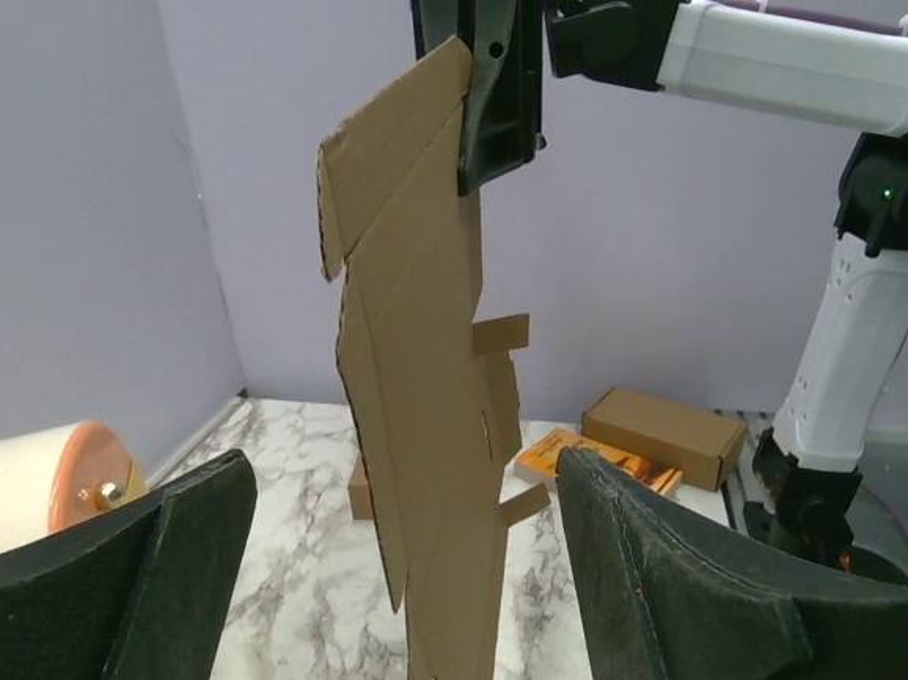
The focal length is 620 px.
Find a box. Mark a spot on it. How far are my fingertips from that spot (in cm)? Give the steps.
Where the fingertips would meet: at (404, 461), depth ~ 14.9 cm
Box: at (696, 440), depth ~ 74.2 cm
Forward = object depth - fingertip depth = 74.2 - 14.9 = 59.3 cm
Right of the fingertips ~ 32.4 cm
Down from the fingertips ~ 4.8 cm
Total distance = sqrt(forward**2 + right**2 + down**2) = sqrt(59.3**2 + 32.4**2 + 4.8**2) = 67.7 cm
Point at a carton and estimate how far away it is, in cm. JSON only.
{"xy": [426, 372], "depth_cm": 24.6}
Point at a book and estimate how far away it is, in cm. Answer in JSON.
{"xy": [534, 467], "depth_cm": 76.5}
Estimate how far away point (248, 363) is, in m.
1.046
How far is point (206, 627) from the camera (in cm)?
11.7
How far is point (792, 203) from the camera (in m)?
0.733
